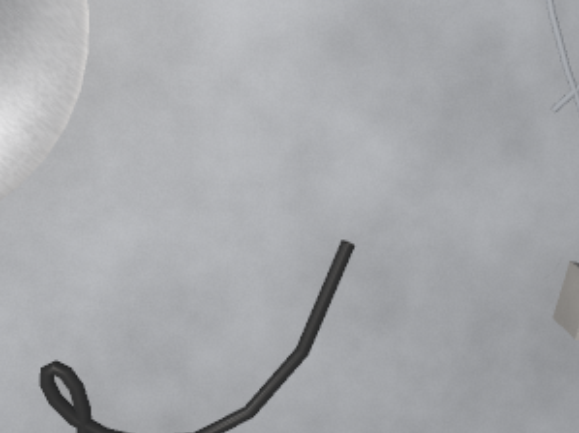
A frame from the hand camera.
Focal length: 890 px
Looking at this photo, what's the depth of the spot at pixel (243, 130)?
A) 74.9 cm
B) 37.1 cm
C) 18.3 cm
B) 37.1 cm
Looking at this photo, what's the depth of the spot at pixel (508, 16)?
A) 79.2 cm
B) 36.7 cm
B) 36.7 cm
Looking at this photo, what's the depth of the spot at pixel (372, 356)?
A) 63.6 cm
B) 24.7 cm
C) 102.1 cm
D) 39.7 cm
D) 39.7 cm
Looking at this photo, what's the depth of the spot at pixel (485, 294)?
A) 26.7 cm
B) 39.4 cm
B) 39.4 cm
